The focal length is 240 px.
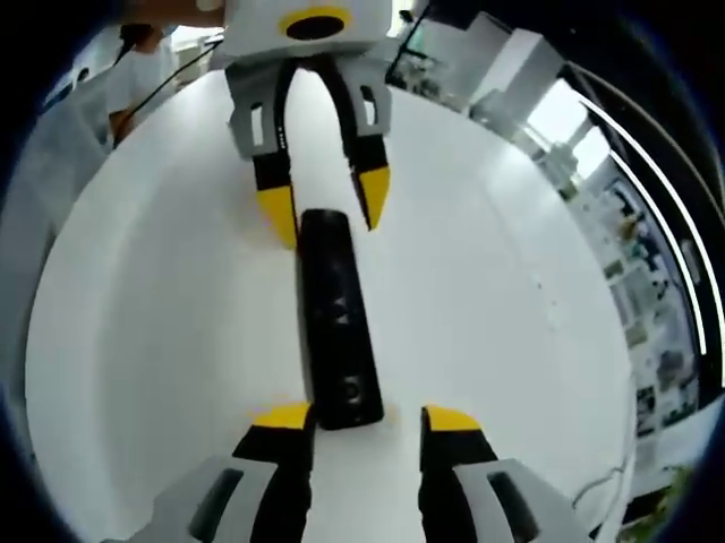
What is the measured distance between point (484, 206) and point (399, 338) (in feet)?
0.81

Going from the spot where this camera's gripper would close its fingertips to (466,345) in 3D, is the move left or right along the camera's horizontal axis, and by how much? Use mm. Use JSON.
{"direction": "right", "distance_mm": 69}

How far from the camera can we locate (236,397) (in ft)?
0.36

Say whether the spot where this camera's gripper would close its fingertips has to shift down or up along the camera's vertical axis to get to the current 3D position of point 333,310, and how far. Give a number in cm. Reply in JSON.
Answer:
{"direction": "up", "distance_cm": 4.4}

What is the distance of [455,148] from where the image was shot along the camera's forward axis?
376mm

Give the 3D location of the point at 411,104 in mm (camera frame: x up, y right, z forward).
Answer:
(466, 118, 461)

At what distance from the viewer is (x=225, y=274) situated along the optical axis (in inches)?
5.53

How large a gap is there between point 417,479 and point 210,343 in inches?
6.09

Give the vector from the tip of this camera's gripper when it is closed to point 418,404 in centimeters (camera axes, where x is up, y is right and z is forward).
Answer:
(-2.0, 2.4, 1.4)

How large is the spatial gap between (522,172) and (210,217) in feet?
2.39

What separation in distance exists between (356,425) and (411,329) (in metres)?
0.08

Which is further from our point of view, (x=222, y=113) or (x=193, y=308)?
(x=222, y=113)

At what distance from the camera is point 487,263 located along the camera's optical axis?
233 mm

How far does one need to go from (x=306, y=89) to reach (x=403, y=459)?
1.832 ft

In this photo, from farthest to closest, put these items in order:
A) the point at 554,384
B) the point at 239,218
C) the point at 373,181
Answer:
the point at 554,384, the point at 239,218, the point at 373,181

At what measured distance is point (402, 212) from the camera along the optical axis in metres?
0.22

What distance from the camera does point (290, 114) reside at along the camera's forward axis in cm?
26.3

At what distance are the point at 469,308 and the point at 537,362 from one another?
10.8 cm

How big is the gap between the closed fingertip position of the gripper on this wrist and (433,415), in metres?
0.04

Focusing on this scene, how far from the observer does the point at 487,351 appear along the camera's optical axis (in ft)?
0.59

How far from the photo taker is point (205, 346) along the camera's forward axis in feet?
0.38

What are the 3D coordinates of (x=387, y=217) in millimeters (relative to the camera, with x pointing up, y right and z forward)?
(66, 21, 212)

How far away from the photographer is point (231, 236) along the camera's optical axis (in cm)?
15.4

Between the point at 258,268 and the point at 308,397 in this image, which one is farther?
the point at 258,268

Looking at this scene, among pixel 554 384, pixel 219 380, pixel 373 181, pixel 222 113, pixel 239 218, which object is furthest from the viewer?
pixel 222 113

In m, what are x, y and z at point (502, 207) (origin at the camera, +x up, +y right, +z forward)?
(0.131, 0.218, 0.319)

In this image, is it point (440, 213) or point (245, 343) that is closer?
point (245, 343)
